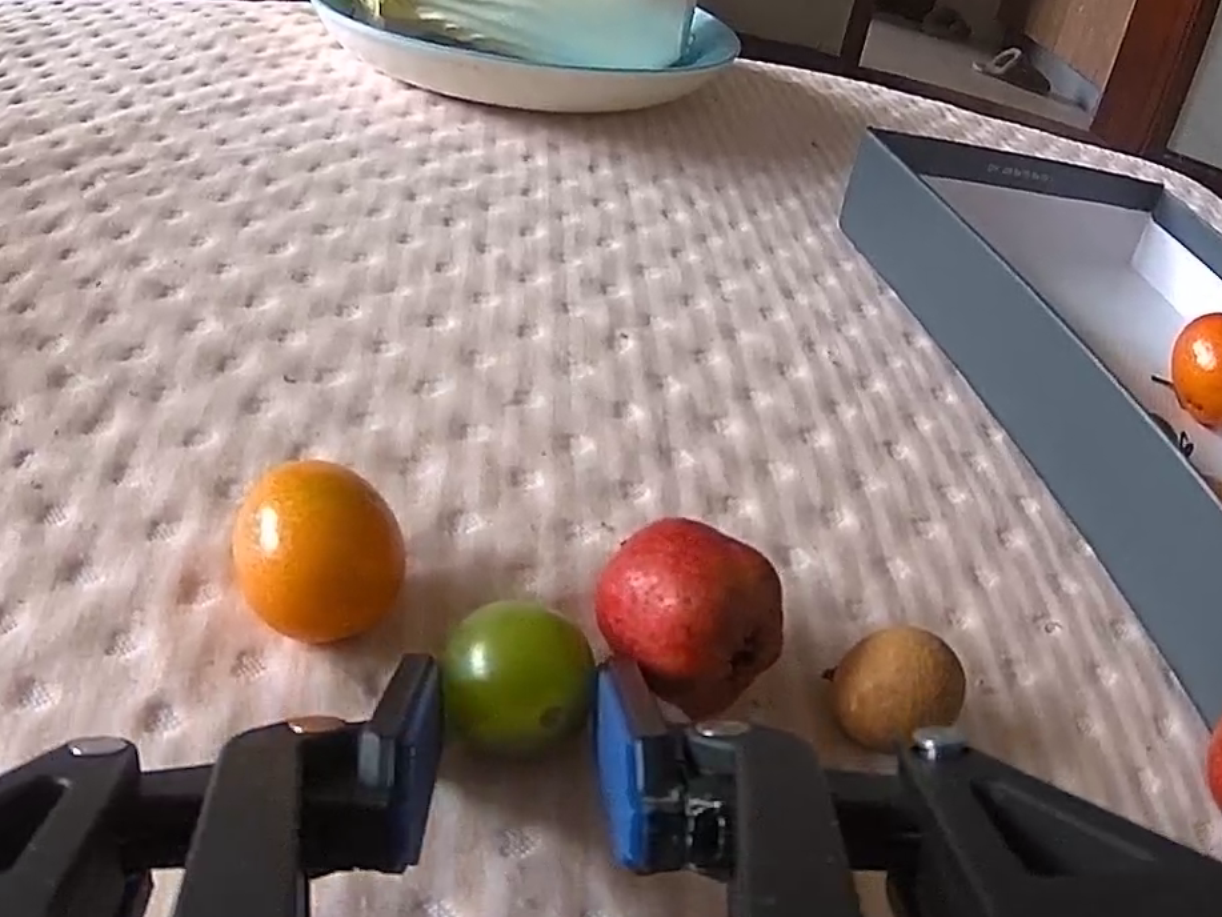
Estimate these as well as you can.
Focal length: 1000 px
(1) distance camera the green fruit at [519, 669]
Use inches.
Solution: Roughly 5.9 inches.
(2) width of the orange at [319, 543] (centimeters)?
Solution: It's about 3.1 centimeters across.
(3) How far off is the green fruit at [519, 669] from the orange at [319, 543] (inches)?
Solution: Estimated: 1.7 inches.
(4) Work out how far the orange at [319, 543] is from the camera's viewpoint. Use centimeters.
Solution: 17.0 centimeters, roughly.
